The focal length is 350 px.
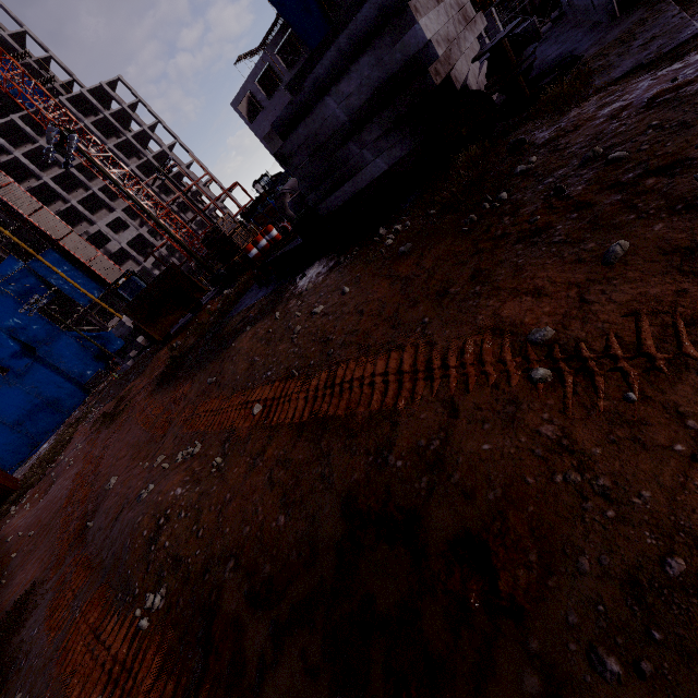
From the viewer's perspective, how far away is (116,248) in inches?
2127

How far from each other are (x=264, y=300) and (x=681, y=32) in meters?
8.90

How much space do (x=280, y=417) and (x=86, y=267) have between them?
5877 centimetres

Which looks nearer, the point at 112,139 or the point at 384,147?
the point at 384,147

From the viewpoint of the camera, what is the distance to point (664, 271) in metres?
2.11

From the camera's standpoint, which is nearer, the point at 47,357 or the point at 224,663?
the point at 224,663

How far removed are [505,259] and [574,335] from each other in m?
1.39

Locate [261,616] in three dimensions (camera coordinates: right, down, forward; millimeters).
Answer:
(-607, 1852, 2414)

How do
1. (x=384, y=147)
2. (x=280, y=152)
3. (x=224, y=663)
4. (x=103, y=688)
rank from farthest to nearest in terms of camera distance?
(x=280, y=152)
(x=384, y=147)
(x=103, y=688)
(x=224, y=663)

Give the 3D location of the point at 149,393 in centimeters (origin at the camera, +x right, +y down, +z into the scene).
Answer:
(-687, 152, 1204)

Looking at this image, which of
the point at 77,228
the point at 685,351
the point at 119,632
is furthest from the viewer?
the point at 77,228

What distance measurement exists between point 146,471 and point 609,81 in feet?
28.5

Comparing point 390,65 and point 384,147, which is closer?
point 390,65

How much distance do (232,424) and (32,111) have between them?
238 ft

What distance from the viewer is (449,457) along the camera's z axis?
81.8 inches

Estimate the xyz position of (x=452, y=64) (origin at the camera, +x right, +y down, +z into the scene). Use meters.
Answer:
(1.91, -5.28, 6.48)

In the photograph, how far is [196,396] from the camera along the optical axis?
7348mm

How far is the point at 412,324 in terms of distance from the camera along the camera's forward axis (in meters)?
3.56

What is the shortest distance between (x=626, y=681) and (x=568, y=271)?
2.36 metres

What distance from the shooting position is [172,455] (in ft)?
18.6

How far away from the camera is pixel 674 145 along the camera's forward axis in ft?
9.20

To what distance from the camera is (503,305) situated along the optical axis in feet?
9.11

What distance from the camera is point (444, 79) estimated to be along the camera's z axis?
239 inches
